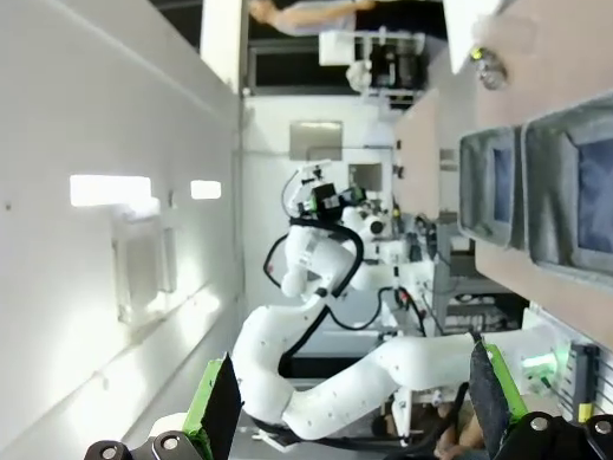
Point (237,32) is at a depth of 497 cm.
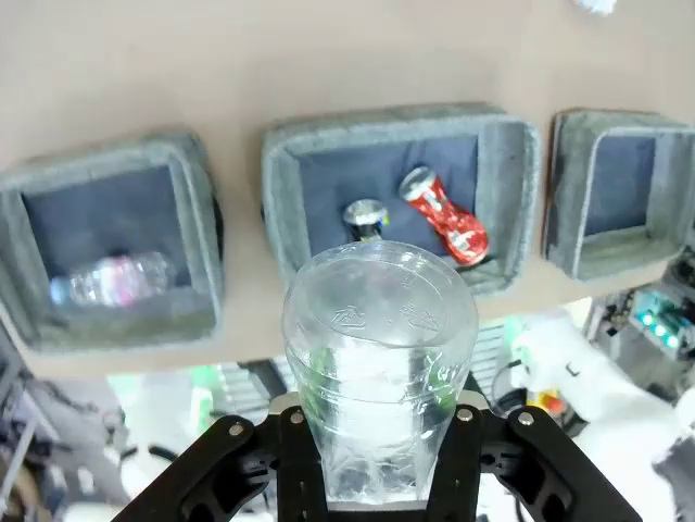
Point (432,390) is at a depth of 9 cm.
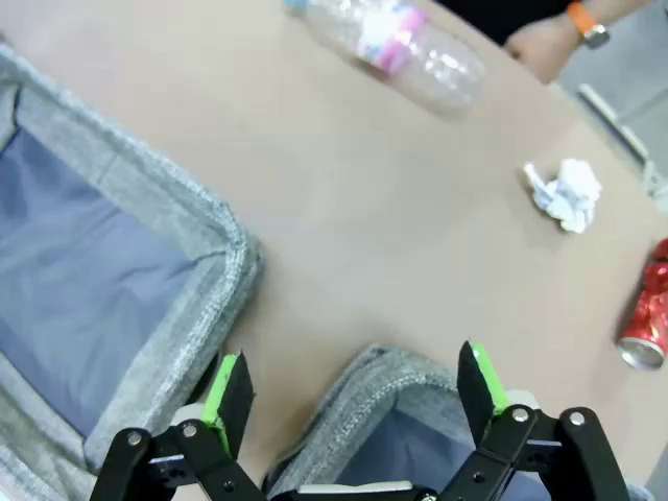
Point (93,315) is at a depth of 23 cm.
